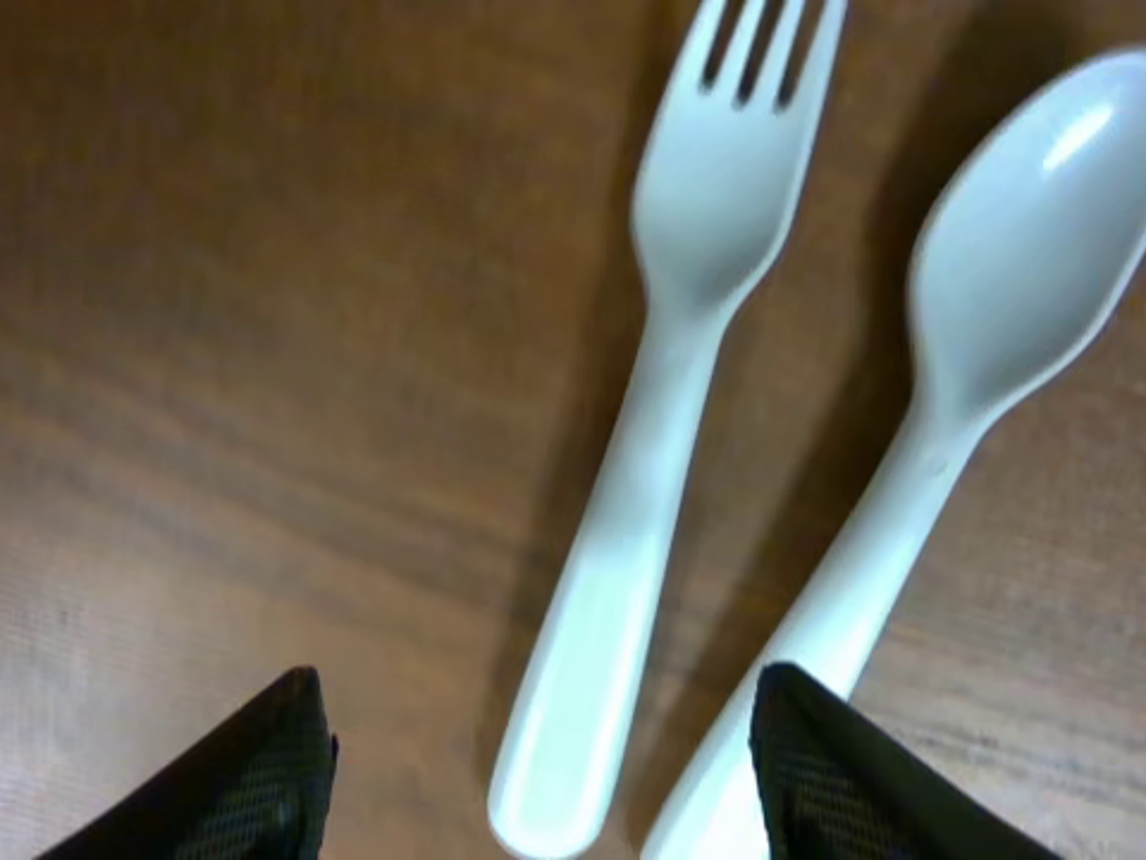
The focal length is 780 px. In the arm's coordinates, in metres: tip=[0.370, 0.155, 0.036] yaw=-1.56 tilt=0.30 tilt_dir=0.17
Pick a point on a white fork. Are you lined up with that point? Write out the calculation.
White fork: at (729, 144)
Where the gripper would land: (558, 584)
Error right in the image ~ 0.027 m
Error up in the image ~ 0.075 m
Image right, in the arm's axes = (cos(yaw), sin(yaw)) = (cos(-1.56), sin(-1.56)) = (0.011, -1.000)
Image up, in the arm's axes = (-sin(yaw), cos(yaw)) = (1.000, 0.011)
Move = error right * image right + error up * image up = 0.027 * (0.011, -1.000) + 0.075 * (1.000, 0.011) = (0.075, -0.026) m
New position = tip + move = (0.370, 0.155) + (0.075, -0.026) = (0.445, 0.129) m
Distance to move = sqrt(0.075**2 + (-0.026)**2) = 0.079 m
Lined up (within 0.02 m)? 0.079 >= 0.02, so no
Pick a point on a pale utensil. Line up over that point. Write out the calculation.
Pale utensil: at (1054, 201)
Where the gripper would land: (558, 584)
Error right in the image ~ 0.079 m
Error up in the image ~ 0.066 m
Image right, in the arm's axes = (cos(yaw), sin(yaw)) = (cos(-1.56), sin(-1.56)) = (0.011, -1.000)
Image up, in the arm's axes = (-sin(yaw), cos(yaw)) = (1.000, 0.011)
Move = error right * image right + error up * image up = 0.079 * (0.011, -1.000) + 0.066 * (1.000, 0.011) = (0.067, -0.078) m
New position = tip + move = (0.370, 0.155) + (0.067, -0.078) = (0.437, 0.077) m
Distance to move = sqrt(0.067**2 + (-0.078)**2) = 0.103 m
Lined up before the move (within 0.02 m)? 0.103 >= 0.02, so no
